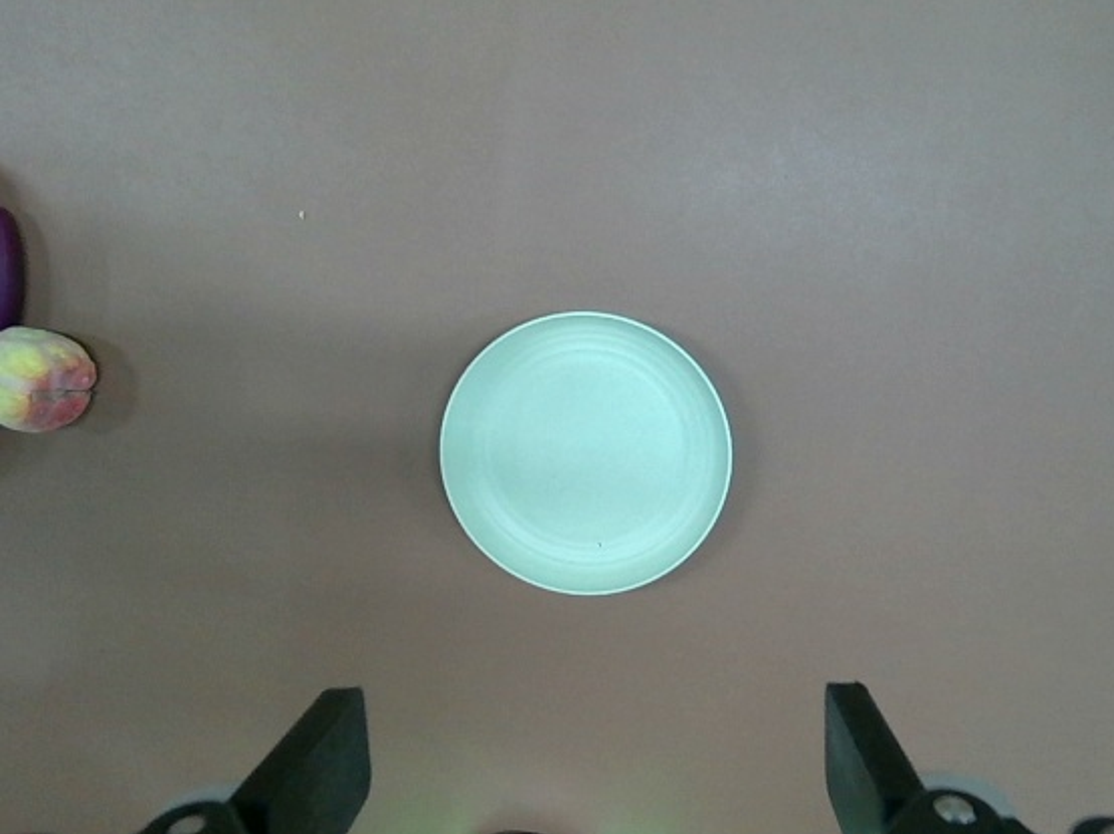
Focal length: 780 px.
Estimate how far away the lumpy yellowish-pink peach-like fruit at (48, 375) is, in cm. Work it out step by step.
Real size ≈ 7.5 cm
Edge pixels: (48, 332), (48, 431)
Size in the image = 431 − 332 = 99 px
Distance from the camera = focal length × real size ÷ size in the image = 780 × 7.5 ÷ 99 = 59.1 cm
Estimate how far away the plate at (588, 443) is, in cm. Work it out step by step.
Real size ≈ 22.2 cm
Edge pixels: (441, 453), (730, 453)
Size in the image = 730 − 441 = 289 px
Distance from the camera = focal length × real size ÷ size in the image = 780 × 22.2 ÷ 289 = 59.9 cm
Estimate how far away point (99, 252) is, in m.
0.596
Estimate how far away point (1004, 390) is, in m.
0.602
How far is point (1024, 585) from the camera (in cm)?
63.5
